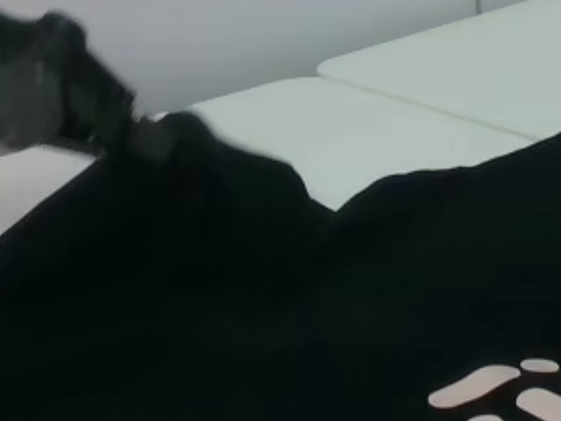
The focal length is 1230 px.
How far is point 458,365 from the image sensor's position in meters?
0.44

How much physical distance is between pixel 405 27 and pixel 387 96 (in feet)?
0.60

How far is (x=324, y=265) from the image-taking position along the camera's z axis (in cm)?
53.8

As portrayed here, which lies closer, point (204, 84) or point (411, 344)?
point (411, 344)

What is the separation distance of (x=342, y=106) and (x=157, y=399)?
360mm

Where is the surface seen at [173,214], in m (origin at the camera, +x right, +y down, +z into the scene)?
(-0.046, 0.001, 0.546)

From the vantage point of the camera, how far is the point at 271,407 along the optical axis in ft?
1.44

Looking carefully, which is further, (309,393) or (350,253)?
(350,253)

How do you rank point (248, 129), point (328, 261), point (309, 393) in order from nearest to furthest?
point (309, 393) → point (328, 261) → point (248, 129)

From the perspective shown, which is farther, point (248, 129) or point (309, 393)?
point (248, 129)

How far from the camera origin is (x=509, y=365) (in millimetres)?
438

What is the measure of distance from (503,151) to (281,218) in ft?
0.50

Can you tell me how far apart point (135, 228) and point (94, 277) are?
0.03 meters

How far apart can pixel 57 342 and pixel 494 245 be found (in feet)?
0.60

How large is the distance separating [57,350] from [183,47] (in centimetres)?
42.4

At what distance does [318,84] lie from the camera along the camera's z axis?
836mm

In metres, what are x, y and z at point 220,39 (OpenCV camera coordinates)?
(-0.043, -0.123, 0.893)

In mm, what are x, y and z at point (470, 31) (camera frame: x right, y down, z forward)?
(142, -134, 911)

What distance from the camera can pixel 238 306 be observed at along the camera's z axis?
51.3 cm

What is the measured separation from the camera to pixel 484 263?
0.52m

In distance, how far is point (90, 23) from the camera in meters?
0.85

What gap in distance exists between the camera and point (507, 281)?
1.637 feet

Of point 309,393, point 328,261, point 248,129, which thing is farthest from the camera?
point 248,129
